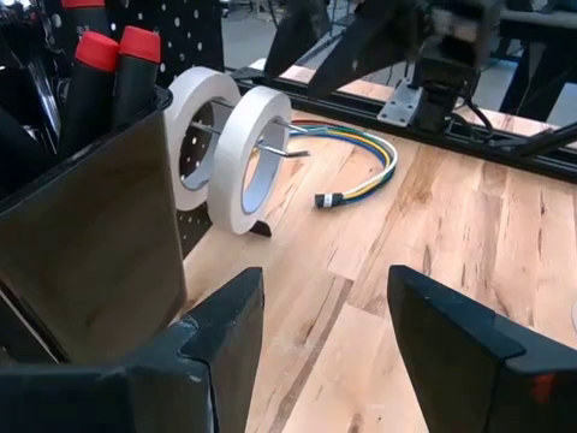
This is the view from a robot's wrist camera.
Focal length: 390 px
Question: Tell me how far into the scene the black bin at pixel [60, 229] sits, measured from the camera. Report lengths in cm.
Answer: 13.2 centimetres

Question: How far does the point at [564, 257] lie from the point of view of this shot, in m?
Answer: 0.451 metres

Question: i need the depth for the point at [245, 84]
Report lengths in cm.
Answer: 74.2 centimetres

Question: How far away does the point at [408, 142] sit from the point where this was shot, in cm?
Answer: 63.7 centimetres

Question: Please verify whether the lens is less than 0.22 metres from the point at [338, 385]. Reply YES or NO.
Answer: NO

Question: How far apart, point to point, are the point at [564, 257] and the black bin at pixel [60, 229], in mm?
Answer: 515 millimetres

